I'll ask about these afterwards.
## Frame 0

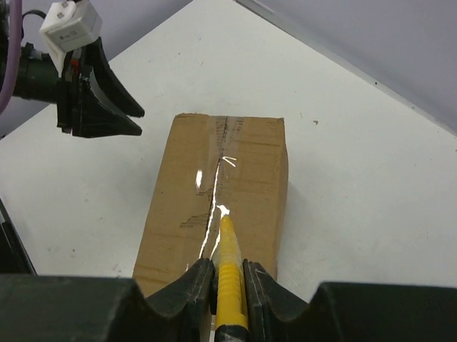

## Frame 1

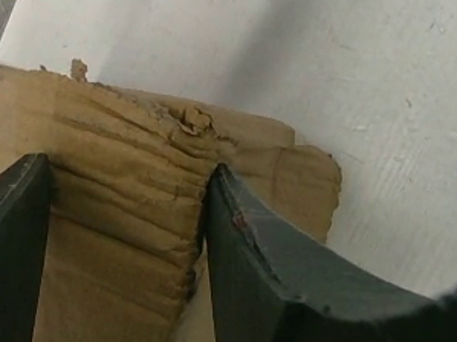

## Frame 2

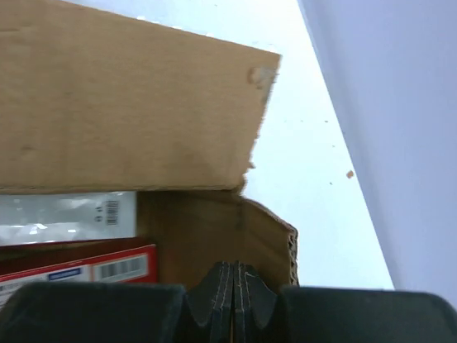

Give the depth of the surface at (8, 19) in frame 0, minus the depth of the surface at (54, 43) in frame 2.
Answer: 7.1 inches.
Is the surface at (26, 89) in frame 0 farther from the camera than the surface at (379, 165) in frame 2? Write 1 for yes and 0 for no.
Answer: 0
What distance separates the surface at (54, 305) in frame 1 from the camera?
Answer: Roughly 5.6 inches.
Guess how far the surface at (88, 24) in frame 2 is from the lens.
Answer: Roughly 4.6 inches.
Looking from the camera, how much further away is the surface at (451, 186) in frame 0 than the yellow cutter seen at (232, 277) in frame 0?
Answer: Roughly 13.8 inches.
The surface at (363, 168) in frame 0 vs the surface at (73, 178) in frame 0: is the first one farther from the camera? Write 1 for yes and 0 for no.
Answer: 0
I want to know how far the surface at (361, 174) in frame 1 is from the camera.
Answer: Roughly 11.4 inches.
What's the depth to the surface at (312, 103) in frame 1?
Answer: Roughly 11.7 inches.
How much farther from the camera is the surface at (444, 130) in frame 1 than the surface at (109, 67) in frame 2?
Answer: 6.0 inches.
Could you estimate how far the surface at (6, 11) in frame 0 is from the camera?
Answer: Roughly 11.5 inches.
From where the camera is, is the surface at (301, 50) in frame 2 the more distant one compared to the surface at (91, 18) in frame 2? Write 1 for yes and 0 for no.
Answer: 1
